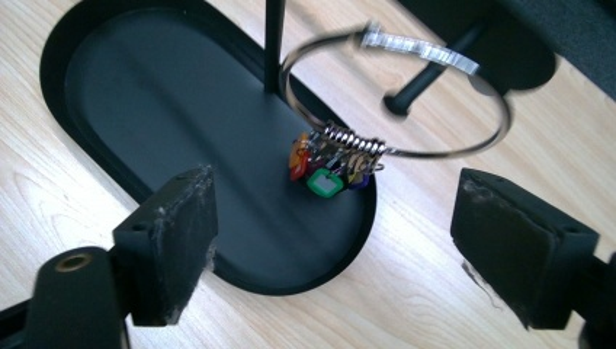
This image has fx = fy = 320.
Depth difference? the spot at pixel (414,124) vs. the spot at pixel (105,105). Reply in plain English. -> About 4.0 cm.
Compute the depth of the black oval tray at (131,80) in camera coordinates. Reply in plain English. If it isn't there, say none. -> I'd estimate 27.2 cm.
